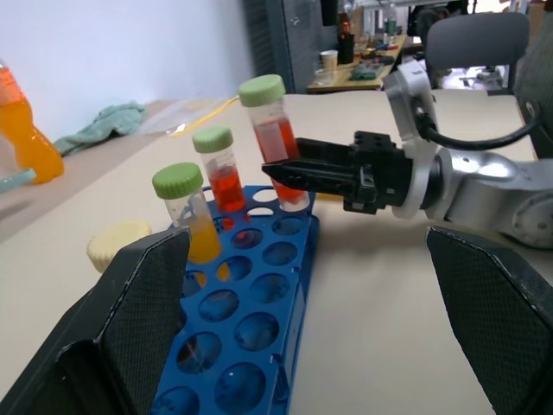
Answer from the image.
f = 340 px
depth check: the green cap at (213, 139) vs the point at (522, 400), which is farther
Answer: the green cap at (213, 139)
How far is it from the point at (498, 231) over to the green cap at (213, 139)?
Answer: 24.2 centimeters
Let me know the depth of the point at (498, 231).
Answer: 27.0 centimeters
depth from camera for the point at (157, 258)
Answer: 7.8 centimeters
